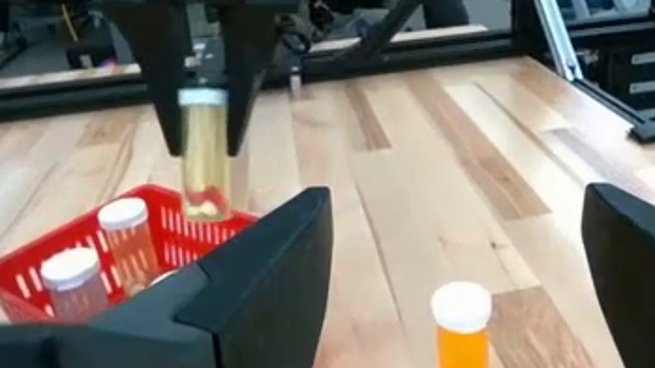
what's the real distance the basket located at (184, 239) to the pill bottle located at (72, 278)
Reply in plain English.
9.8 cm or so.
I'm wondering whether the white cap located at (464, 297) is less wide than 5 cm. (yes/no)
yes
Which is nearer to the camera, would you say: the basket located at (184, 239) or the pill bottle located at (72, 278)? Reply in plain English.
The closer one is the pill bottle.
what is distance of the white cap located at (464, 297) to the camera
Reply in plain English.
27.5 cm.
